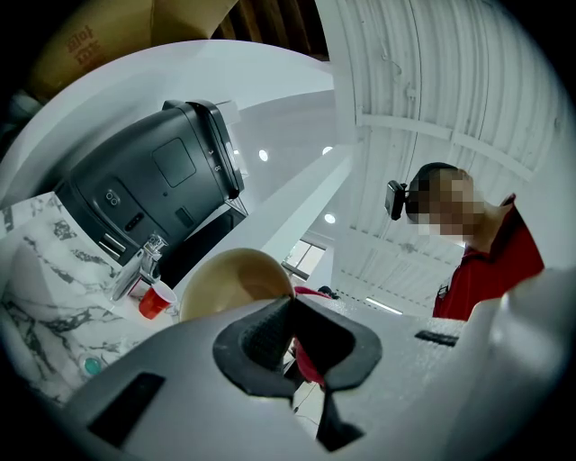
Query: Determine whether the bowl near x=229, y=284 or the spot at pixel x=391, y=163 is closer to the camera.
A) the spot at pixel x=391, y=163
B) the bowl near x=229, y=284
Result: B)
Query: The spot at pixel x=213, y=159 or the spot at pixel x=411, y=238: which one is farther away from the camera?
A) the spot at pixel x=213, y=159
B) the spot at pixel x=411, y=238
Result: B)
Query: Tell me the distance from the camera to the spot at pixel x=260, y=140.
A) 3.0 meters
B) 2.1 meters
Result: A)
